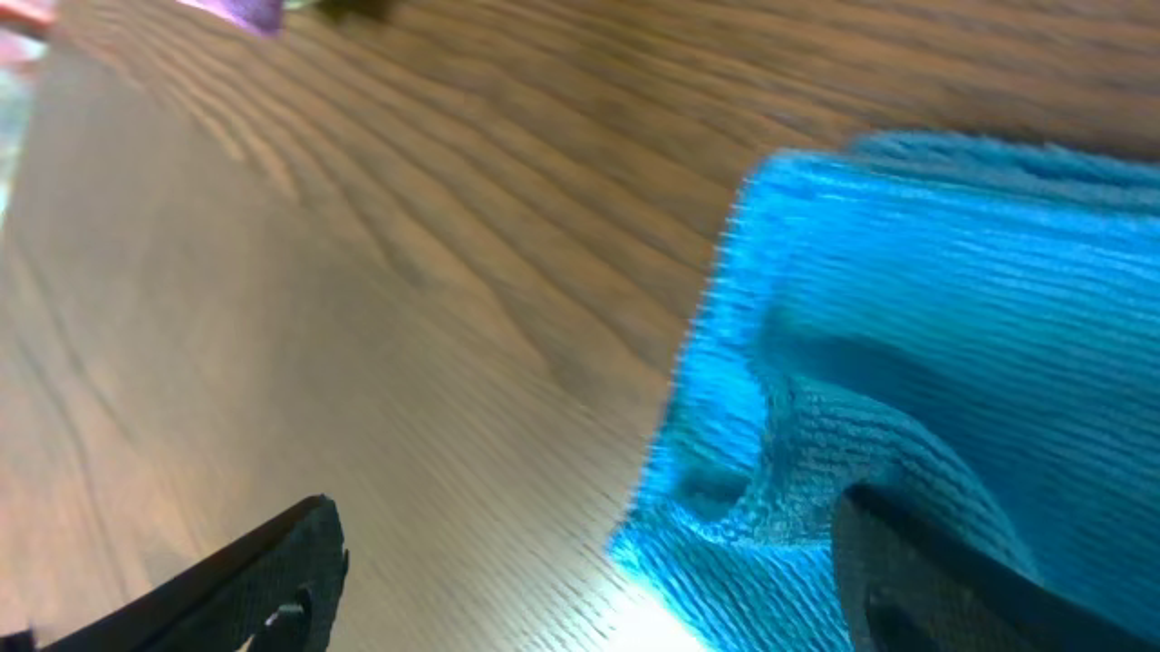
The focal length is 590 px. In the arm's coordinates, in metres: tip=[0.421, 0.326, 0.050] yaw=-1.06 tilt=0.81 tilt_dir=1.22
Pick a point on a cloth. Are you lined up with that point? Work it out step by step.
Cloth: pixel (919, 355)
Spot straight below the gripper: (643, 518)
Gap right in the image ≈ 0.049 m
Gap up in the image ≈ 0.030 m
Image right, in the arm's axes = (cos(yaw), sin(yaw)) = (cos(-1.06), sin(-1.06)) = (0.489, -0.872)
Image up, in the arm's axes = (-sin(yaw), cos(yaw)) = (0.872, 0.489)
Move = gap right * image right + gap up * image up = 0.049 * (0.489, -0.872) + 0.030 * (0.872, 0.489) = (0.050, -0.028) m
Target = tip + move = (0.421, 0.326) + (0.050, -0.028) = (0.471, 0.298) m
Distance to move = sqrt(0.050^2 + (-0.028)^2) = 0.057 m
Lined up (within 0.02 m)? 0.057 >= 0.02, so no
